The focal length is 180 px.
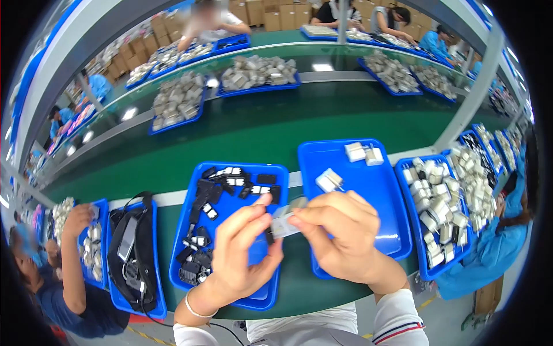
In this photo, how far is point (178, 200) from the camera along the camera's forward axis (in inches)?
17.10

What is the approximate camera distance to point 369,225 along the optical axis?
0.124 meters

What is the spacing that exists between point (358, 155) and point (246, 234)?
0.381 meters

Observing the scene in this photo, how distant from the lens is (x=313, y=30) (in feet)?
3.060

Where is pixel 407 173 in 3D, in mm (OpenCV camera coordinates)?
(364, 11, 358)

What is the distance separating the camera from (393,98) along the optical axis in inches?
24.67

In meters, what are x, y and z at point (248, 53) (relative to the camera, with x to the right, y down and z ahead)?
(-0.136, -0.768, 0.986)

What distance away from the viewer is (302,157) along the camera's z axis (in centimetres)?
42.9

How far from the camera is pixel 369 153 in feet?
1.351

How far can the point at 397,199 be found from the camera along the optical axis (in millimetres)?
343

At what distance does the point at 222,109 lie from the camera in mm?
663

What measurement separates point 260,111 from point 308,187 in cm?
41.3

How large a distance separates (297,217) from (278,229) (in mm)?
44

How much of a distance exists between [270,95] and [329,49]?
109.7 cm

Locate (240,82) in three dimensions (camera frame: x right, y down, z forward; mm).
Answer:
(-100, -312, 572)

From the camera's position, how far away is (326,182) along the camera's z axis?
39.4 centimetres
